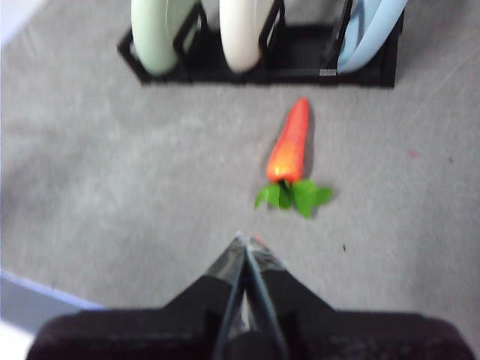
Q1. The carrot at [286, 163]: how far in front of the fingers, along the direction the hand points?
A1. 9in

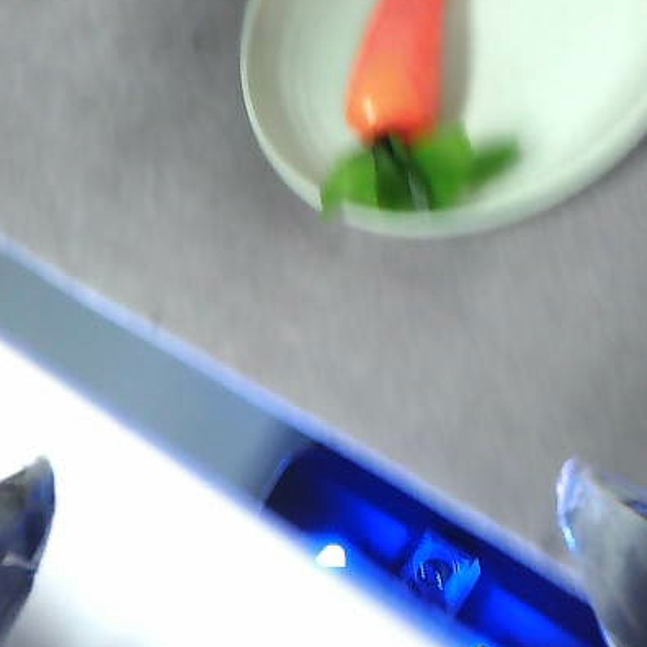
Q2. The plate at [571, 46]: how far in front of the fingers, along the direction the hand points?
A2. 9in

